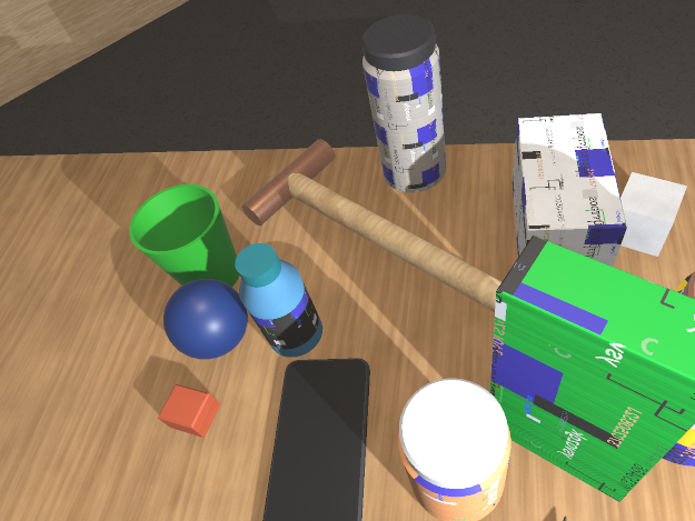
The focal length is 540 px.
How long would a straight line from the jar located at (455, 449) to the cup located at (179, 227) be? Roughly is fine. Answer: 335 millimeters.
Compared to the box located at (567, 186), how much farther from the lens is the cup located at (179, 227)? Roughly is fine. Answer: 100 millimeters.
I need to know: is the jar located at (455, 449) nearer the camera than the bottle located at (278, 301) is? Return a boolean. Answer: True
The spot at pixel (214, 293): how much farther than the spot at pixel (505, 428)? Roughly is fine. Answer: 147 millimeters.
closer to camera: the spot at pixel (609, 106) or the spot at pixel (443, 261)? Answer: The spot at pixel (443, 261).
Say whether the spot at pixel (566, 166) is located less than 200 millimeters from the camera that shot this. Return a boolean. Answer: False
whether the spot at pixel (429, 151) is farther from the viewer than the spot at pixel (608, 316)
Return a boolean. Answer: True
Please determine how far apart the bottle located at (278, 301) and the spot at pixel (429, 151) are. Roughly is fine. Answer: 207 millimeters.
